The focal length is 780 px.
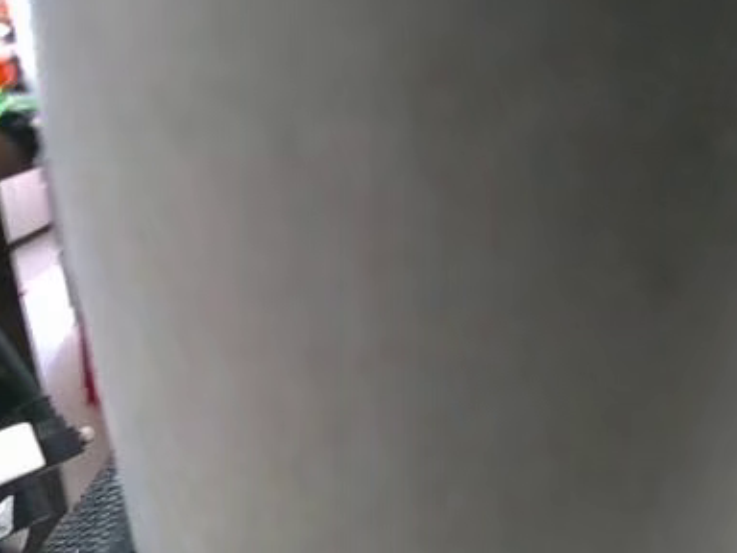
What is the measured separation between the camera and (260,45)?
0.150 feet

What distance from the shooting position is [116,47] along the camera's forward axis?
0.049 m

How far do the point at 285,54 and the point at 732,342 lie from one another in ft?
0.110

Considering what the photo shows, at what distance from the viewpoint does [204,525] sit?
0.060 meters

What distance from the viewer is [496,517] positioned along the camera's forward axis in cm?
5.6

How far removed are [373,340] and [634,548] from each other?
0.025m

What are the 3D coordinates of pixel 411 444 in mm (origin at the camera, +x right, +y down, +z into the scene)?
(3, 11, 54)

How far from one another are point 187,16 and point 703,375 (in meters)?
0.040

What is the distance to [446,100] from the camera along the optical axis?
4.6cm

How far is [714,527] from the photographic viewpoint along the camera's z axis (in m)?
0.058

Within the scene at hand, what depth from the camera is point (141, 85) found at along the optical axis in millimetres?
49

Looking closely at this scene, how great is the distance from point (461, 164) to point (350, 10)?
0.43 inches

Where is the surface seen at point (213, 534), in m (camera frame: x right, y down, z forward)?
(-0.012, 0.020, 0.060)

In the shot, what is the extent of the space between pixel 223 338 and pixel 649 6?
0.108 ft

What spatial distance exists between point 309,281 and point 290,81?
13 mm

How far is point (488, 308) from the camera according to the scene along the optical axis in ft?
0.165

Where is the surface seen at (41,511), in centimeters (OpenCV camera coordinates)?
(-8.9, 6.4, 20.9)

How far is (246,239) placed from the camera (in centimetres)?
5.0
